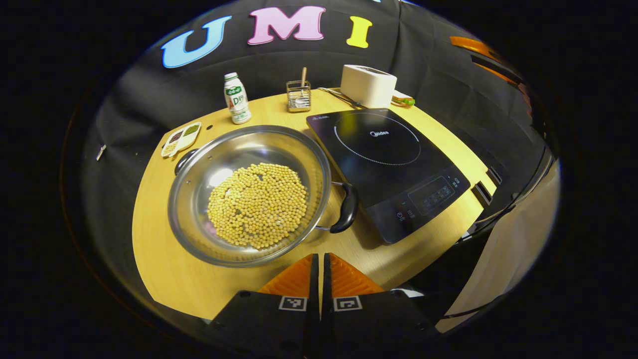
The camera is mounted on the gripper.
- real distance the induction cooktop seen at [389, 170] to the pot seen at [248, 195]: 255 mm
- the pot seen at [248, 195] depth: 270 mm
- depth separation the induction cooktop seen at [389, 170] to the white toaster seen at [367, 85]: 164 mm
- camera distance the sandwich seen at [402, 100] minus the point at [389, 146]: 208 mm
